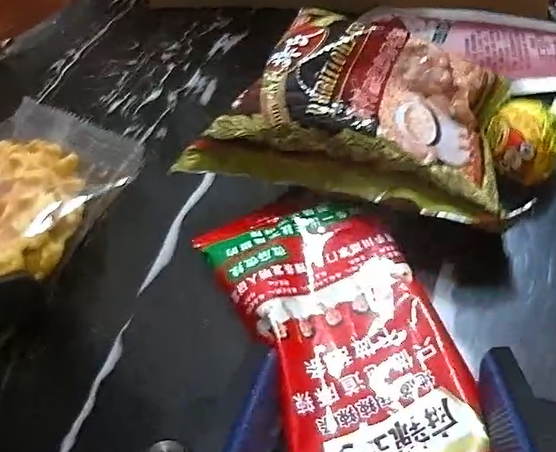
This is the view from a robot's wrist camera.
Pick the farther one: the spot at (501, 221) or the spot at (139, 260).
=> The spot at (139, 260).
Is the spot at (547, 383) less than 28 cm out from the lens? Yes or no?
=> Yes.
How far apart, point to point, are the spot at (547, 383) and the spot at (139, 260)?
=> 13.8 cm.
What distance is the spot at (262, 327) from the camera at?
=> 13.6 cm.
